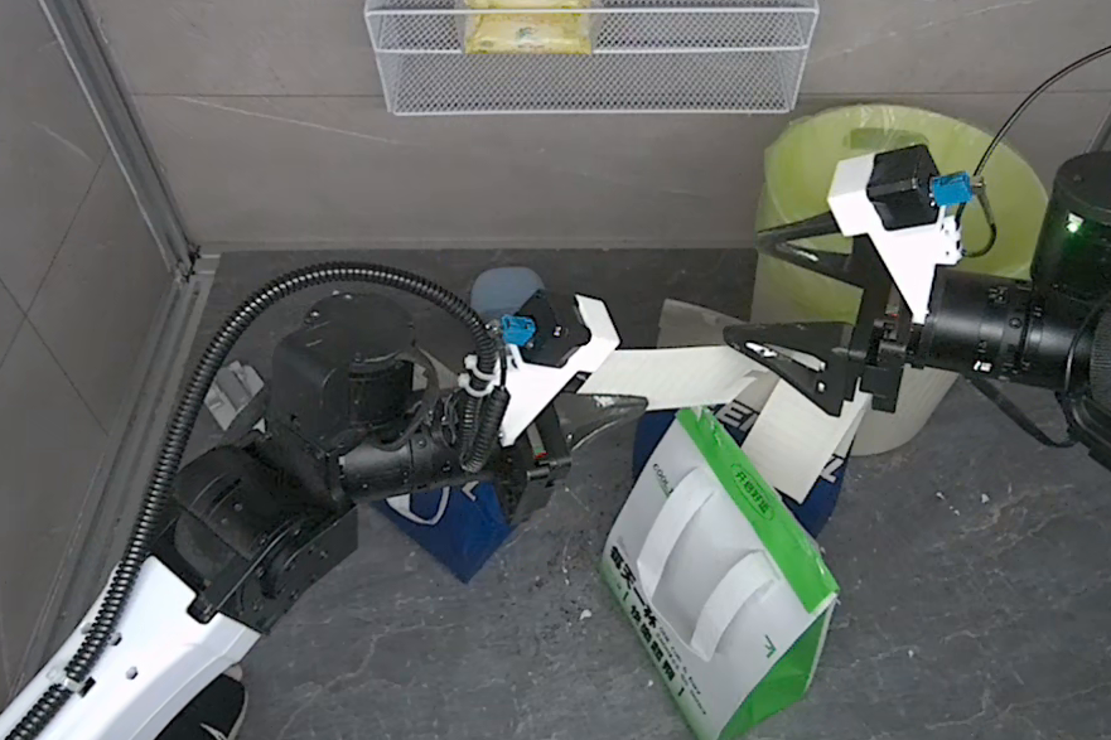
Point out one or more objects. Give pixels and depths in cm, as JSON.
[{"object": "green white paper bag", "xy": [729, 598], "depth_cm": 68.5}, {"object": "white wire mesh basket", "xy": [657, 39], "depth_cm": 90.2}, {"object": "yellow wet wipes pack", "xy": [510, 9], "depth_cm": 88.7}]
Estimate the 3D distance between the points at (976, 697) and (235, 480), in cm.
73.0
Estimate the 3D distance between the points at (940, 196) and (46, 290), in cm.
89.7
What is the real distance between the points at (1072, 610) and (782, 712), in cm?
31.8
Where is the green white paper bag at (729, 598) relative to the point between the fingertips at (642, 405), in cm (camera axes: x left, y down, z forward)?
-7.2, 15.2, 10.0
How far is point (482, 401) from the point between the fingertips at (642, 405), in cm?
11.4
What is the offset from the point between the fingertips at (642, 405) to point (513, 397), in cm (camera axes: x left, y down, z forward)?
7.5, -1.3, -10.0
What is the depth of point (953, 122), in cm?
93.5
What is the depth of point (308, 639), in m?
0.902
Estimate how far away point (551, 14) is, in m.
0.888
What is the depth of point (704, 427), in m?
0.739
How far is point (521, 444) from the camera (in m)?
0.509
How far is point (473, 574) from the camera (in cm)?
93.2
